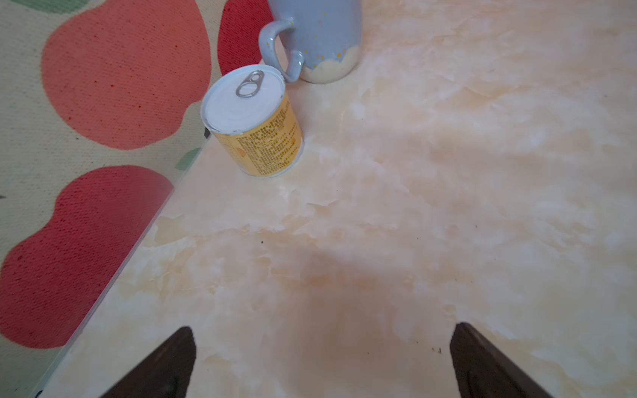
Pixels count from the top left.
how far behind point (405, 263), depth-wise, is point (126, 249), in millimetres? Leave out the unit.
109
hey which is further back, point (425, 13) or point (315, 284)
point (425, 13)
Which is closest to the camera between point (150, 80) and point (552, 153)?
point (552, 153)
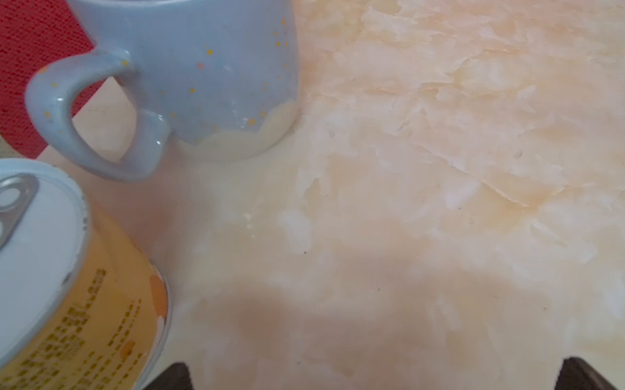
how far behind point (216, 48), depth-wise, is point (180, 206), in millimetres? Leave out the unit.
52
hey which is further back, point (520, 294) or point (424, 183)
point (424, 183)
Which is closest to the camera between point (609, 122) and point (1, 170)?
point (1, 170)
